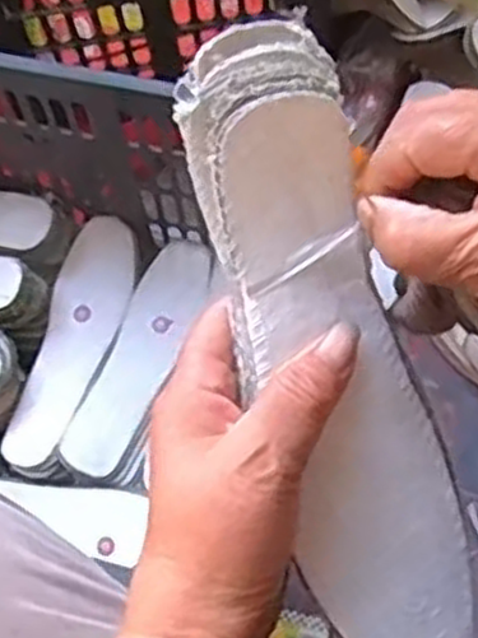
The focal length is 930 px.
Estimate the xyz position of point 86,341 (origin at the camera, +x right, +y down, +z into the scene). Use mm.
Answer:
(-139, 20, 855)

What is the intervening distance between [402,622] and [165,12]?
65.9 cm

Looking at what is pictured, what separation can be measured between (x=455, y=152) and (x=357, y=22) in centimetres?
63.7

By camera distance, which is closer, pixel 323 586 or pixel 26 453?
pixel 323 586

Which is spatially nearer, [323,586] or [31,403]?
[323,586]

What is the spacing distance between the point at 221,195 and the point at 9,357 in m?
0.538

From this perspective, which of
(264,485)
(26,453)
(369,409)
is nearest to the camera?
(264,485)

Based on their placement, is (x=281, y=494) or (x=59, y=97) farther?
(x=59, y=97)

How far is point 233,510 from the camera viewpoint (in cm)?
31.5

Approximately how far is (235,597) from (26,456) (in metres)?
0.529

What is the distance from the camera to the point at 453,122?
0.300 m

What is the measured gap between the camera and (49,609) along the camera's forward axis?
0.376m

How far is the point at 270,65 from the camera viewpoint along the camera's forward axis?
0.321 m

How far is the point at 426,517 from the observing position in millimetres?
360

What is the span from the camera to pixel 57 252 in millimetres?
882

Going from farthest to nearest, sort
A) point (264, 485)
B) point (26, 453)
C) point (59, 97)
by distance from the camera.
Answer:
point (26, 453) > point (59, 97) > point (264, 485)

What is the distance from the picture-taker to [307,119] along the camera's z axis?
0.323m

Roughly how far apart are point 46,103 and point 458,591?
515 millimetres

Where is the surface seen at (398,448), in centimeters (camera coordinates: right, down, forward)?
(5.9, 4.8, 35.5)

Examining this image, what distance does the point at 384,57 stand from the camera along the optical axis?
0.907m

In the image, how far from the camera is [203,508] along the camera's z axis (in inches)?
12.45

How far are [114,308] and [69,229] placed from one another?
0.101 meters

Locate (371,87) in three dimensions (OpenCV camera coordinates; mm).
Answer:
(133, -232, 909)
